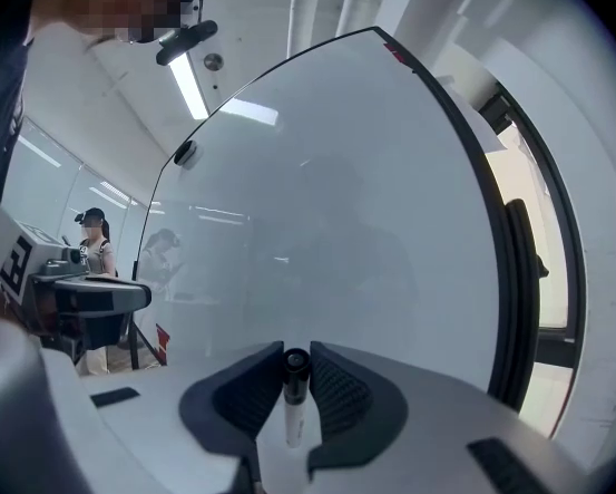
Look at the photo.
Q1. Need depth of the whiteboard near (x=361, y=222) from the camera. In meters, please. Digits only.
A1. 0.164

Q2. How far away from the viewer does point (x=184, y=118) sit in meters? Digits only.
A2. 1.878

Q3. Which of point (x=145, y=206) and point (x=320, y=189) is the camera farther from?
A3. point (x=145, y=206)

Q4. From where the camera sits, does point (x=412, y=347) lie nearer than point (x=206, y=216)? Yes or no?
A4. yes

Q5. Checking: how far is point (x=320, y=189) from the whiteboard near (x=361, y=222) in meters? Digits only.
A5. 0.067

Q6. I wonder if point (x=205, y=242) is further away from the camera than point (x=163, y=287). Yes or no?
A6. no

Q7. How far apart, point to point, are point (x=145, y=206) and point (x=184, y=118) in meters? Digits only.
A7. 1.879

